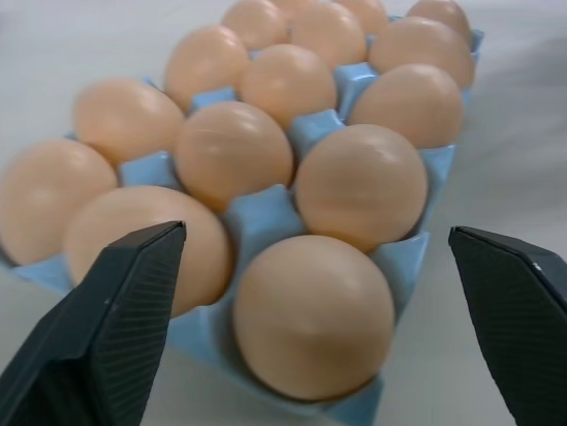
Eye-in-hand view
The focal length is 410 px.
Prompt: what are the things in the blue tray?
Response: eggs

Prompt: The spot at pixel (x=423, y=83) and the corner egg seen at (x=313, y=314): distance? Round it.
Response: 10 cm.

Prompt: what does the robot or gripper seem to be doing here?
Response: reaching to pick something up

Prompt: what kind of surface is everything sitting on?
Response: it's a plain, light grey surface.

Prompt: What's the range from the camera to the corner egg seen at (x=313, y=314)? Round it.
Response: 9 cm.

